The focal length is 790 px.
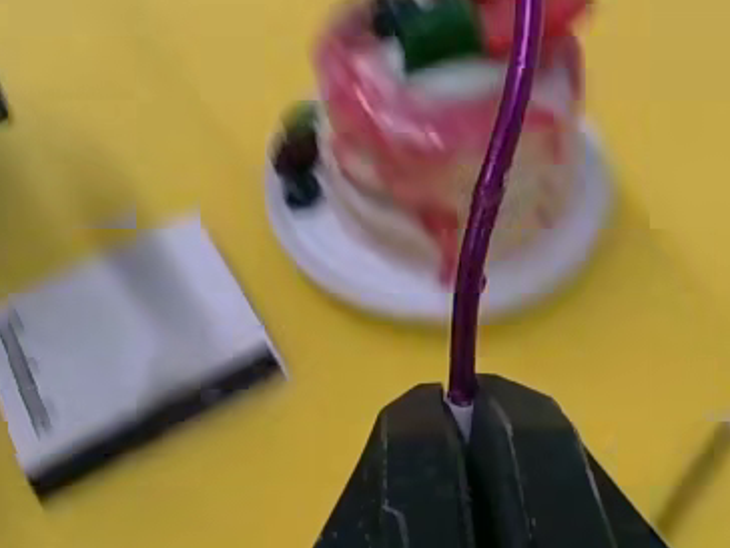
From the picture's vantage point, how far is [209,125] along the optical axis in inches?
12.60

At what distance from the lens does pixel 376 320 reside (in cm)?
25.9

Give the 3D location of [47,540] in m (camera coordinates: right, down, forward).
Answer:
(-0.092, 0.077, 0.225)

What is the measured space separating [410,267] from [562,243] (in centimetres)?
5.2

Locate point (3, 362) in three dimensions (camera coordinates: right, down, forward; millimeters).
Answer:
(-116, 29, 254)

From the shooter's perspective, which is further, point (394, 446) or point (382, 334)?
point (382, 334)

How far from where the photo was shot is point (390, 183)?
9.06 inches

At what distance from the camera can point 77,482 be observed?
9.19 inches

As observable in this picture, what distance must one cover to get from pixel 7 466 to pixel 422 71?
17.0 cm

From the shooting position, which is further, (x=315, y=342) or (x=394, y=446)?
(x=315, y=342)

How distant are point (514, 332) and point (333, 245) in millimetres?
65

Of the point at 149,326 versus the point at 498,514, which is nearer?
the point at 498,514

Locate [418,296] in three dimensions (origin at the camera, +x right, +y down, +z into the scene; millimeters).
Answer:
(17, 8, 248)

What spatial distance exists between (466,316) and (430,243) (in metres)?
0.143

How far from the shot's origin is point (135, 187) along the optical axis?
30.0 centimetres

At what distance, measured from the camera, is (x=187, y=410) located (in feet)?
0.793

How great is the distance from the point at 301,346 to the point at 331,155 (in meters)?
0.062

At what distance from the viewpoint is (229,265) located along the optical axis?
276 mm

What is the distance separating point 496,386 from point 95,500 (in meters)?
0.178

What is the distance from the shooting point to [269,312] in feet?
0.871

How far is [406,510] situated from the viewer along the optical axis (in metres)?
0.068
